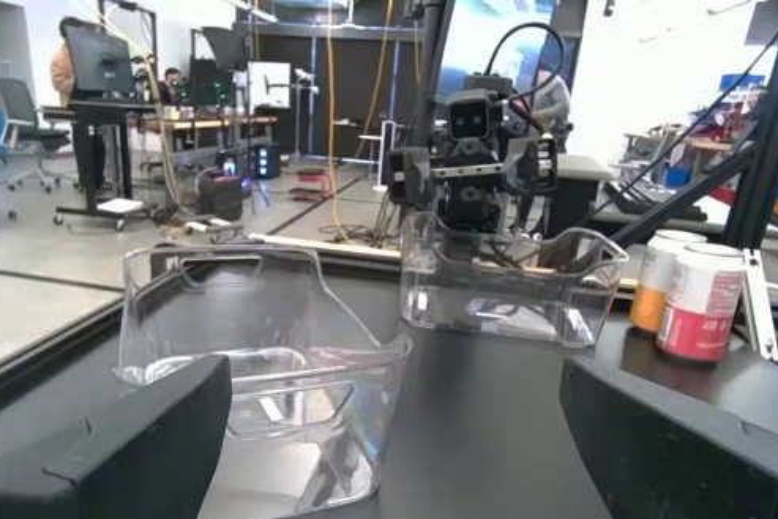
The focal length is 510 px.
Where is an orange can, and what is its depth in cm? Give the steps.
Pixel: (668, 242)
Endpoints: (633, 324), (682, 232)
Size in pixels = sqrt((682 - 633)^2 + (324 - 232)^2) = 104 px
Physical size: about 12.7 cm
Depth = focal length * physical size / size in pixels = 510 * 12.7 / 104 = 62.3 cm
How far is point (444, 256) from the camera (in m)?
0.679
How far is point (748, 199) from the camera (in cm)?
66.9
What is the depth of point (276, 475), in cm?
33.7
